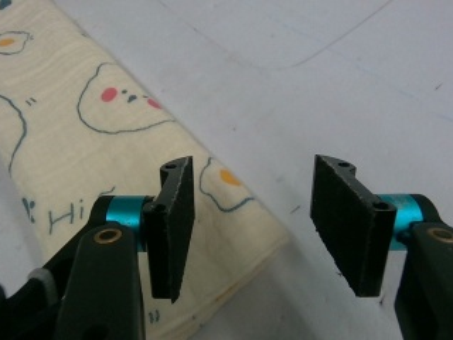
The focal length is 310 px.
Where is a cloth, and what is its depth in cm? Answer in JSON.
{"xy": [88, 136], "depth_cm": 13.3}
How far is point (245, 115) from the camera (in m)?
0.15
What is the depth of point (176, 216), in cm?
7.3
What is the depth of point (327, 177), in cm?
8.8
